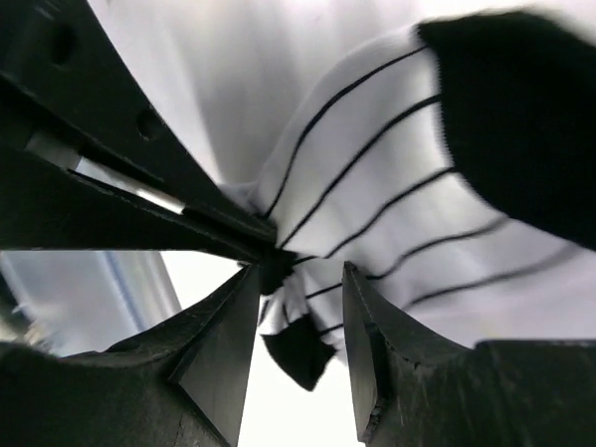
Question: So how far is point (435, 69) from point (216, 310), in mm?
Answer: 85 millimetres

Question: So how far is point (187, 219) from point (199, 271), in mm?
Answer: 121 millimetres

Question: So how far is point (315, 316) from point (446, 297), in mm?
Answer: 61 millimetres

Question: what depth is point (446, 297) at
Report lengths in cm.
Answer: The depth is 13.0 centimetres.

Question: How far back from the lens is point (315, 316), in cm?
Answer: It's roughly 17.1 centimetres from the lens.

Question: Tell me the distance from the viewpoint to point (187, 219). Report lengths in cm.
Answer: The camera is 12.7 centimetres from point (187, 219).

